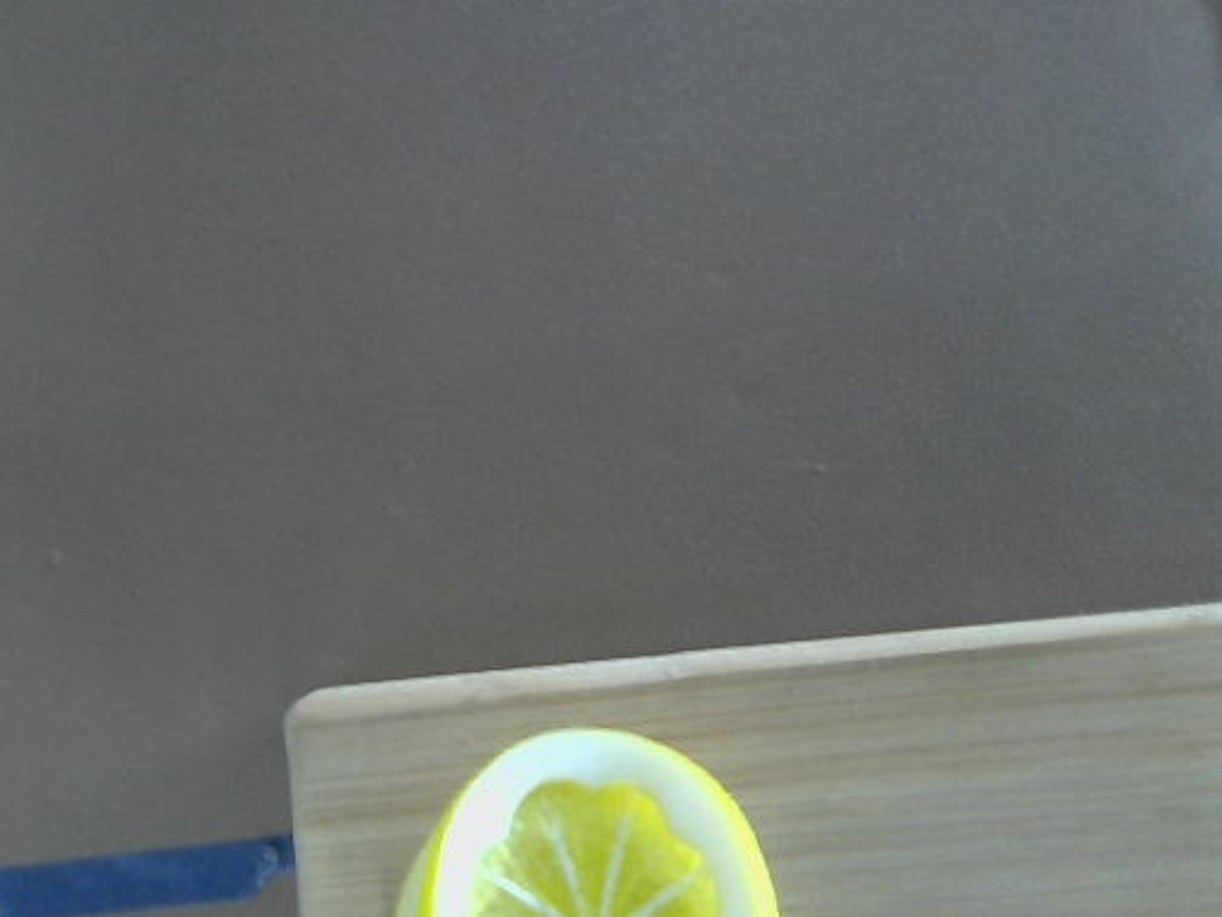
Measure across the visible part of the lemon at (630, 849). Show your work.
Actual size ≈ 4.3 cm
Endpoints: (422, 849), (758, 849)
Size in the image = 758 − 422 = 336 px
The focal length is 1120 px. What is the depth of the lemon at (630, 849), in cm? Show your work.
Depth = focal length × actual size ÷ size in the image = 1120 × 4.3 ÷ 336 = 14.3 cm
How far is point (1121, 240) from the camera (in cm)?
19.9
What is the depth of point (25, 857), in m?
0.208
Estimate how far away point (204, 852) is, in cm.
20.4
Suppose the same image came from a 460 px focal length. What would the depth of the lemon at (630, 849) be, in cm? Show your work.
Depth = focal length × actual size ÷ size in the image = 460 × 4.3 ÷ 336 = 5.9 cm
